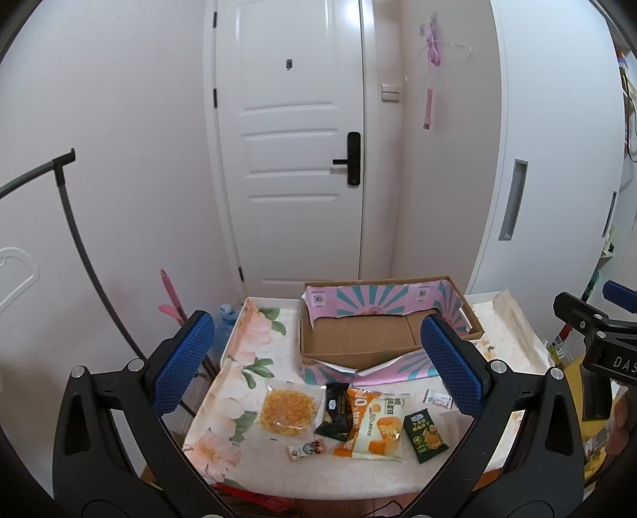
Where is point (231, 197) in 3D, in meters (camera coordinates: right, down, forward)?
(-0.486, -0.257, 1.285)

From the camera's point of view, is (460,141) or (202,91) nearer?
(460,141)

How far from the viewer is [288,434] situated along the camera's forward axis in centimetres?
30.0

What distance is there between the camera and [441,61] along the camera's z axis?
20.42 inches

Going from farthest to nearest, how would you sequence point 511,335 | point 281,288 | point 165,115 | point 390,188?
1. point 281,288
2. point 390,188
3. point 165,115
4. point 511,335

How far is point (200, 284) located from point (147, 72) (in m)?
1.012

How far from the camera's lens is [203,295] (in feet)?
3.818

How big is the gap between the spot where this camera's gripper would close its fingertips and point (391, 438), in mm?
285

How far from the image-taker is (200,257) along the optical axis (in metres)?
1.139

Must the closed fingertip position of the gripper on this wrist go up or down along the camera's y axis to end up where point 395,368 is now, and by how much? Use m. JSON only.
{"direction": "down", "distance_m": 0.174}

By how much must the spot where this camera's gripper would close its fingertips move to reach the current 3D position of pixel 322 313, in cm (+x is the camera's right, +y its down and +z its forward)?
(0.8, 11.5, 38.3)

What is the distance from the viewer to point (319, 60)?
36.48 inches

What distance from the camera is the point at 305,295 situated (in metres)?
0.466

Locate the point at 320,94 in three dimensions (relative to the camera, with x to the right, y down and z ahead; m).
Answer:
(0.007, -0.708, 1.012)

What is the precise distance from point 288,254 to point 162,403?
4.567ft

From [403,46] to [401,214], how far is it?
858 millimetres

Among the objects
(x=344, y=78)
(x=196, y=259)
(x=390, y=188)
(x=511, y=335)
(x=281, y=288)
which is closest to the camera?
(x=511, y=335)

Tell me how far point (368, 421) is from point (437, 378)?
179 mm

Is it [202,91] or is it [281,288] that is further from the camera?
[281,288]

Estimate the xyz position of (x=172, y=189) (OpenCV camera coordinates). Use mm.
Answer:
(-620, -227, 886)

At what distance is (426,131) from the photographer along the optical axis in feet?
2.508

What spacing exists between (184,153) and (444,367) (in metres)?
1.174

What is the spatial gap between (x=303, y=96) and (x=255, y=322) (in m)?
1.011

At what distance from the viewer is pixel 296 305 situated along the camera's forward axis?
550 millimetres

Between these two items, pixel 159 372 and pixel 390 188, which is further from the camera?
pixel 390 188

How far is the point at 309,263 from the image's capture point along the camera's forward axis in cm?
146.2

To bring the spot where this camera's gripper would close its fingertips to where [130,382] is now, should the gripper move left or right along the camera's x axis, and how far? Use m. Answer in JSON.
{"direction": "left", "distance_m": 0.060}
